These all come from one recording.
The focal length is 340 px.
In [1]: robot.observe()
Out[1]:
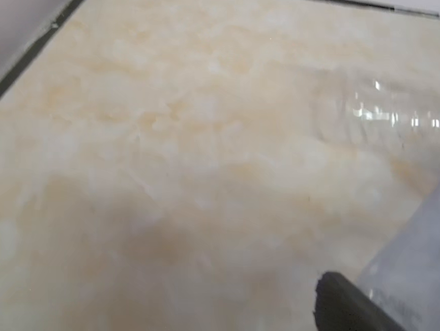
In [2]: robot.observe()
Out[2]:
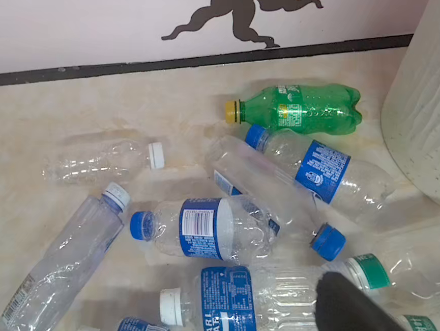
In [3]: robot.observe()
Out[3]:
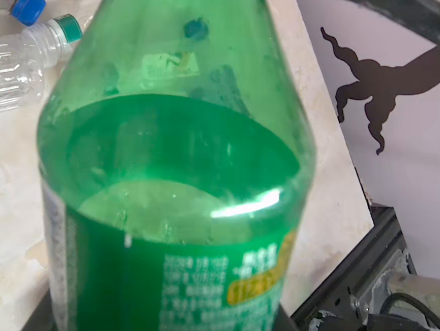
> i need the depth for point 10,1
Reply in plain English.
Relative to the camera, point 10,1 sits at a depth of 27 centimeters.
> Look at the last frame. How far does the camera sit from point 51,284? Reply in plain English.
The camera sees point 51,284 at a depth of 7 centimeters.
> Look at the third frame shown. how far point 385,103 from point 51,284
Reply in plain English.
Point 385,103 and point 51,284 sit about 73 centimeters from each other.
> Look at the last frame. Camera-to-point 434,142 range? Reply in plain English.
From where the picture was taken, point 434,142 is about 68 centimeters away.
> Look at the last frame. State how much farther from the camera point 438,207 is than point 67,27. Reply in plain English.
The offset in depth of point 438,207 relative to point 67,27 is 42 centimeters.
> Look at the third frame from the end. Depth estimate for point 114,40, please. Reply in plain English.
Point 114,40 lies at roughly 31 centimeters from the camera.
